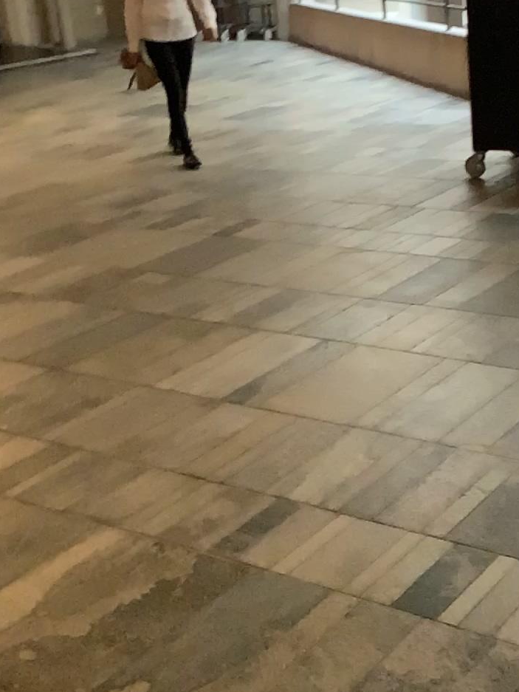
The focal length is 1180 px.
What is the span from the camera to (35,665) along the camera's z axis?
2575mm

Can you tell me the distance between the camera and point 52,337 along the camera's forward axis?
4.64 meters

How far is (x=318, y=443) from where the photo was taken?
345 cm

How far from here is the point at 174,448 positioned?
354 cm

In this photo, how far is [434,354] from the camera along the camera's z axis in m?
4.01

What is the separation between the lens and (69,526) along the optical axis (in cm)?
315

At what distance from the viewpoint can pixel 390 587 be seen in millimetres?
2691

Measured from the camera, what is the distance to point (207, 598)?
274 centimetres
